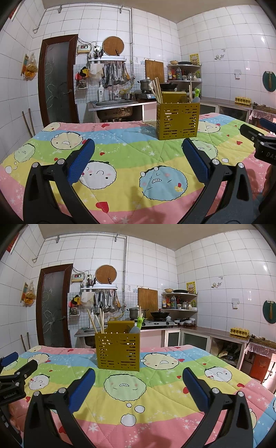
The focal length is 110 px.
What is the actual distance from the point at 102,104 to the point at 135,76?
78.9 cm

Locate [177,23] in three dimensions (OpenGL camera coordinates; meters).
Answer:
(1.057, 2.302, -2.001)

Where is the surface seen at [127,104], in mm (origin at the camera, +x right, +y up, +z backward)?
(-112, 56, -1148)

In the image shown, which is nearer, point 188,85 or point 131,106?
point 131,106

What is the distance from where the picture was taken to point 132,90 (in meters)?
1.763

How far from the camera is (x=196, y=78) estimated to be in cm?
189.0

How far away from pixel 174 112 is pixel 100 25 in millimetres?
1891

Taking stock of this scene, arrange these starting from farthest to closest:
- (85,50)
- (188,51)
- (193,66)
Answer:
(188,51), (193,66), (85,50)

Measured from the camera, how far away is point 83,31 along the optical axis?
1201 millimetres

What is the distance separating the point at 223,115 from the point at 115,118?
41.67 inches

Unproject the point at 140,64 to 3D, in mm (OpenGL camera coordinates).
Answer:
(45, 811, -1776)

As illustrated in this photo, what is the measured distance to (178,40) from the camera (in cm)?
215.3

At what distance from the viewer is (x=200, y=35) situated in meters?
1.605

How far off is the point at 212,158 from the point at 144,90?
138.2 cm

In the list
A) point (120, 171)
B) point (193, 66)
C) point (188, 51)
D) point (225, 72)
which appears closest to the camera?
point (120, 171)

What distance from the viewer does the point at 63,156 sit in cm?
22.8

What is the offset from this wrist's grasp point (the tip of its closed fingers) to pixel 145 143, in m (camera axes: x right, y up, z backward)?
(0.023, -0.076, -0.202)

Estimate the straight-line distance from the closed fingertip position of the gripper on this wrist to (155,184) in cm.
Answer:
12.2

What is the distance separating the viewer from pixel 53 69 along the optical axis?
3.742ft

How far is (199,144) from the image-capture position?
0.952 feet

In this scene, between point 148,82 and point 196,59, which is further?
point 196,59

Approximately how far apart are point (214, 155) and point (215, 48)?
7.292 ft

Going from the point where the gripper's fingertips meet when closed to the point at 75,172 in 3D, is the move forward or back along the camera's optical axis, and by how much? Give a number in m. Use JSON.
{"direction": "back", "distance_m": 0.068}

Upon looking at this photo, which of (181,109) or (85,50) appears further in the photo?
(85,50)

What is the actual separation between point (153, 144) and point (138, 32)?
2.070 m

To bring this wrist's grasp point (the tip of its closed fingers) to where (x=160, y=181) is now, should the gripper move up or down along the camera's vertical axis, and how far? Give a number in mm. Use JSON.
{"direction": "down", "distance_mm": 109}

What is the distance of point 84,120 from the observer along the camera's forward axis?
1502 millimetres
